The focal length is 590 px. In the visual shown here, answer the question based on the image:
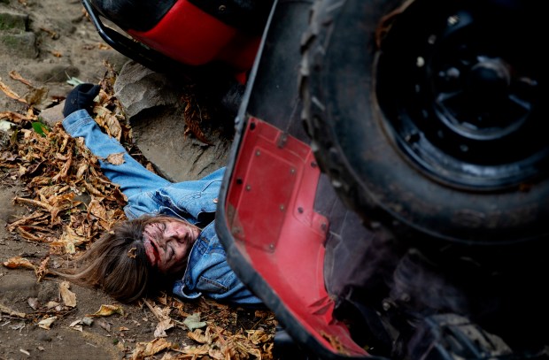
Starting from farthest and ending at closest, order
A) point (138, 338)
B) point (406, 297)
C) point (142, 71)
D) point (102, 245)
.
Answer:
point (142, 71) → point (102, 245) → point (138, 338) → point (406, 297)

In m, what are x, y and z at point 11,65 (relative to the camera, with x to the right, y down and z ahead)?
(-2.21, -0.97, 4.96)

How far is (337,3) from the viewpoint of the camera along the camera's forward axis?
1.74m

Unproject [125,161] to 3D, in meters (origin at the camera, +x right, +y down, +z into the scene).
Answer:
(-1.11, -0.14, 4.38)

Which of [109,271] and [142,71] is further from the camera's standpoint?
[142,71]

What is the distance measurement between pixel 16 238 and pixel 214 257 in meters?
1.23

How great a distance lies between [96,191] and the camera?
14.0 ft

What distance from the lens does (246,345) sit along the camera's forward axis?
3.23m

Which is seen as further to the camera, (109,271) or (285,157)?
(109,271)

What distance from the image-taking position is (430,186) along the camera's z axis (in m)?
1.74

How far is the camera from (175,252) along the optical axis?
403cm

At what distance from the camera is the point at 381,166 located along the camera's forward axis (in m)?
1.77

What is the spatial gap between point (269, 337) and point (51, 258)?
142 centimetres

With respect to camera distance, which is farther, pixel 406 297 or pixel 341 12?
pixel 406 297

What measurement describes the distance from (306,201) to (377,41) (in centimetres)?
84

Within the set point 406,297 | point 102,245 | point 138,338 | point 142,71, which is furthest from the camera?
point 142,71

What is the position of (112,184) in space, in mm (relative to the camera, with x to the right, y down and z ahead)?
(-1203, 33, 4363)

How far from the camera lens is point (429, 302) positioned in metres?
2.02

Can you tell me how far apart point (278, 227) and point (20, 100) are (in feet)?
10.6

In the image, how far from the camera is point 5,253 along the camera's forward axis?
11.3ft

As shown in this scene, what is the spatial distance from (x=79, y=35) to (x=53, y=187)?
207 centimetres

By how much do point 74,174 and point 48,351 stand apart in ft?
5.83

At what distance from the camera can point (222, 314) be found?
3623mm
